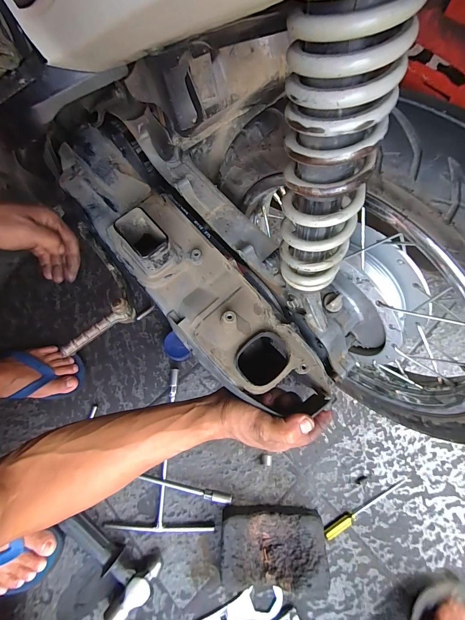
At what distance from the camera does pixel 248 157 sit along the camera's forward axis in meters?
0.318

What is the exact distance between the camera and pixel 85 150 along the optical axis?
382 millimetres

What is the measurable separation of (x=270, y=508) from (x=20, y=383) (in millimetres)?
516

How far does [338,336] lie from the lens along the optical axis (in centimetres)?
33.7

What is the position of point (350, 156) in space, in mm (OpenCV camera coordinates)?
(63, -83, 160)

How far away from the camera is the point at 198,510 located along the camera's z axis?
21.37 inches

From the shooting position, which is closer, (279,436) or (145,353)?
(279,436)

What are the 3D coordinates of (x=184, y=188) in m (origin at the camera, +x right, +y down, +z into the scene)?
(-0.058, -0.147, 0.358)

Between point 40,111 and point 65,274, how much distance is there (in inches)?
8.60

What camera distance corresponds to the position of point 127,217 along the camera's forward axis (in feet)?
1.022

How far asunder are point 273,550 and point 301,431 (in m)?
0.341

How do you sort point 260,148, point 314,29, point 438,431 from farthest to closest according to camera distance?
point 438,431, point 260,148, point 314,29

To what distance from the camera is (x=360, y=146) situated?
0.157m

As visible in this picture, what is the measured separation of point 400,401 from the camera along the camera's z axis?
43.6 centimetres

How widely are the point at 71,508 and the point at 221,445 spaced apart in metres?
0.306

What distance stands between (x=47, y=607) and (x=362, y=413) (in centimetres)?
64.7

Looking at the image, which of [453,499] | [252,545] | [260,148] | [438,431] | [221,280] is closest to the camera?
[260,148]

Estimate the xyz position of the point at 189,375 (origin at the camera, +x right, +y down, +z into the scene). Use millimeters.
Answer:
(-92, 140, 631)

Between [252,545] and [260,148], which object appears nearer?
[260,148]

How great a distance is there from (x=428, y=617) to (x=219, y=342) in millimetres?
567

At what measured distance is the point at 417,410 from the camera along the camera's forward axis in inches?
16.19

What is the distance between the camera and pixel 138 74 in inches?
10.00

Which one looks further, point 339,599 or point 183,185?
point 339,599
